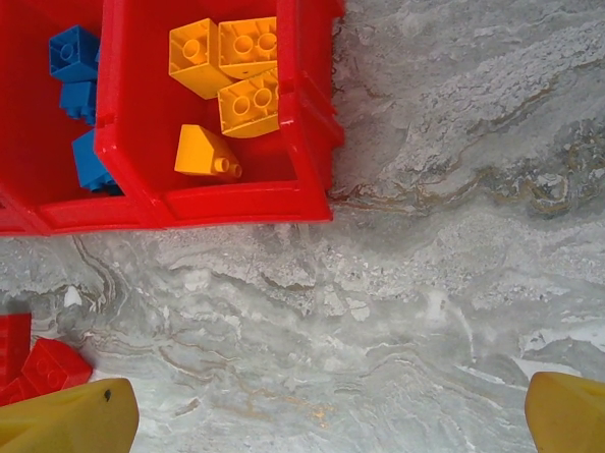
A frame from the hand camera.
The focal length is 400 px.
Input: Homework: given the wrist camera view, must the robot's hand move up or down to point directly at the red tray at <144, 106>?
Output: up
Input: Quick one: depth of the small blue lego at <94, 177> (inches)?
Output: 11.5
Input: would 9 inches of forward travel leave the gripper short of the red tray at <144, 106>
Output: No
Input: Estimate the straight-line distance from the gripper tips to the red lego at <55, 366>. Give it in inches.
Output: 12.1
